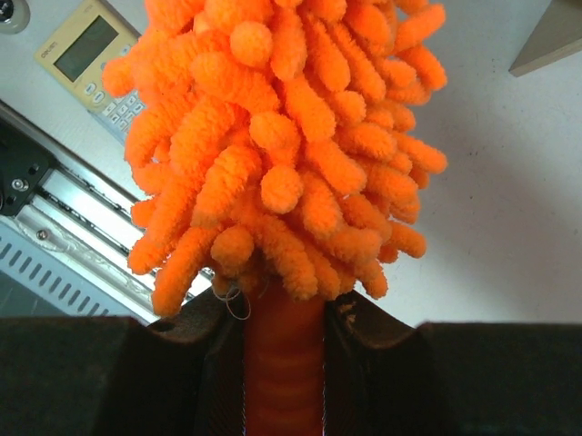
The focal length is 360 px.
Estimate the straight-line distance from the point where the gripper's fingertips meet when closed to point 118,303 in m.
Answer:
0.271

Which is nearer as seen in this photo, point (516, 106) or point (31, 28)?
point (31, 28)

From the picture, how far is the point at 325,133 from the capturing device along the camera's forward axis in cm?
8.4

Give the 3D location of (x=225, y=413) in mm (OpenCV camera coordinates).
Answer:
(-13, 40, 75)

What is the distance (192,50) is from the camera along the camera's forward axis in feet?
0.258

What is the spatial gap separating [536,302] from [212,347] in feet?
1.436

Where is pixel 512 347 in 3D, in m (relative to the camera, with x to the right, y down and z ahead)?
(0.021, 0.012, 0.034)

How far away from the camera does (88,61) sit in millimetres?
316

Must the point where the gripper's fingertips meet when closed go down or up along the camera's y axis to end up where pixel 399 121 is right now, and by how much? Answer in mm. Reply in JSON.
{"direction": "up", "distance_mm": 47}

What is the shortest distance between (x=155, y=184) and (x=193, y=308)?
33mm

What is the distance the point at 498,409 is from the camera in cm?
3.0

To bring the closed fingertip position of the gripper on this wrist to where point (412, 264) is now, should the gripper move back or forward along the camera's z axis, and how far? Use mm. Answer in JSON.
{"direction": "forward", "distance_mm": 225}

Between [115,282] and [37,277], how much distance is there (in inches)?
2.89

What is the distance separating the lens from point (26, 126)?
0.330 m

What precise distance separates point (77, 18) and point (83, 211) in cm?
17.1

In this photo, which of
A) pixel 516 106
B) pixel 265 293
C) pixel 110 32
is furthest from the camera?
pixel 516 106

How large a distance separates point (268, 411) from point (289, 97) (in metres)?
0.087

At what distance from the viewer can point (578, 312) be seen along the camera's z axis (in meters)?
0.394

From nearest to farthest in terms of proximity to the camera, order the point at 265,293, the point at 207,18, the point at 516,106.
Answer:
the point at 207,18
the point at 265,293
the point at 516,106

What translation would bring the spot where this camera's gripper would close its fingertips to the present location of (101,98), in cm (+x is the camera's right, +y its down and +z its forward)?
(-16.7, -12.8, 16.9)

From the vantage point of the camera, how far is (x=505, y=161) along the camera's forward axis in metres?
0.370

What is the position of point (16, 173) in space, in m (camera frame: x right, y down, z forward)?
(-0.249, -0.044, 0.325)

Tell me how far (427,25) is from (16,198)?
0.370m

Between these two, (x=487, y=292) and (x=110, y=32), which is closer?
(x=110, y=32)

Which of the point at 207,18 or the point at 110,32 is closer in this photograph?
the point at 207,18

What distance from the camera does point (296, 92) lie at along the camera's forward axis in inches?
3.29

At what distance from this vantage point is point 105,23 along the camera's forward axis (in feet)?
1.031
